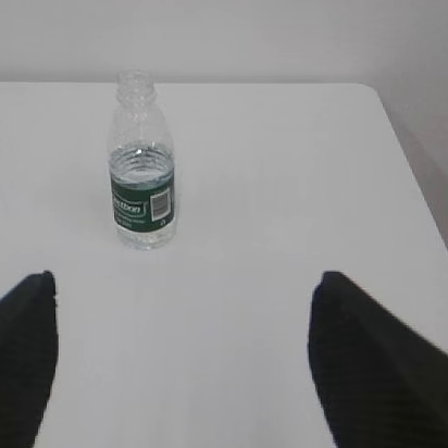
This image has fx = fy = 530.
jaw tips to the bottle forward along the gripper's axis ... 34 cm.
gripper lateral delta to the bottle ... Left 3 cm.
